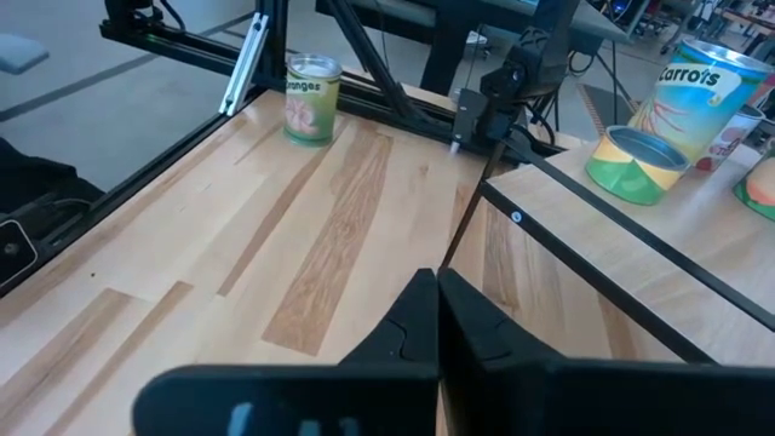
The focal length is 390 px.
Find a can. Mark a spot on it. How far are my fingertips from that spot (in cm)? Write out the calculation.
Where the fingertips would meet: pixel (429, 288), depth ≈ 10.9 cm
Can: pixel (636, 165), depth ≈ 28.9 cm
Ahead = object depth - fingertip depth = 28.9 - 10.9 = 18.0 cm
Right of the fingertips ≈ 17.1 cm
Down from the fingertips ≈ -6.0 cm
Straight-line distance = √(ahead² + right² + down²) = √(18.0² + 17.1² + (-6.0)²) = 25.5 cm
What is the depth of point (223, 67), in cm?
62.1
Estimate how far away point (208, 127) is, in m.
0.511
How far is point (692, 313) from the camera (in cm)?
22.3
